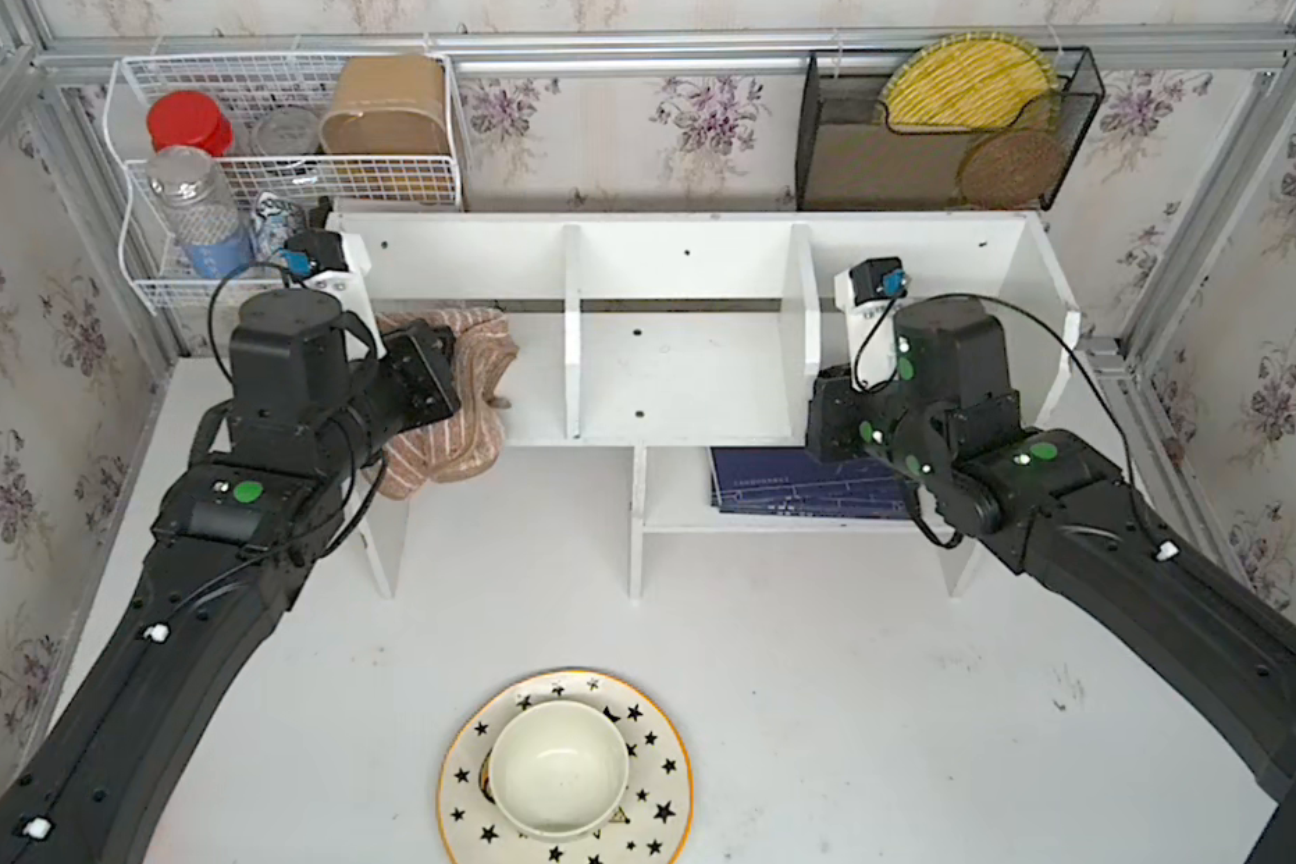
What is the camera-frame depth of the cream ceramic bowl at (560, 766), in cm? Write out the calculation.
Edge pixels: (490, 766), (629, 766)
Physical span ~ 11.9 cm
Apparent span = 629 - 490 = 139 px
Focal length ~ 1020 px
Depth = focal length * physical span / apparent span = 1020 * 11.9 / 139 = 87.3 cm
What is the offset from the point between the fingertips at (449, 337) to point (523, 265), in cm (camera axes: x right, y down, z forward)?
4.7, -7.2, 9.6
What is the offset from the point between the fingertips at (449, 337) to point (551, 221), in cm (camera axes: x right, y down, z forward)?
7.4, -9.9, 5.3
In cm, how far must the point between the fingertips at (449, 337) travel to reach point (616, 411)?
15.4
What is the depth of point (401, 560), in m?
1.03
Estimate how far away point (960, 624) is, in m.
1.01
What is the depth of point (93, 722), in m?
0.45
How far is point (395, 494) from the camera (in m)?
0.79
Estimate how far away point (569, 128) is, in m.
1.06
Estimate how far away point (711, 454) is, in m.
0.94
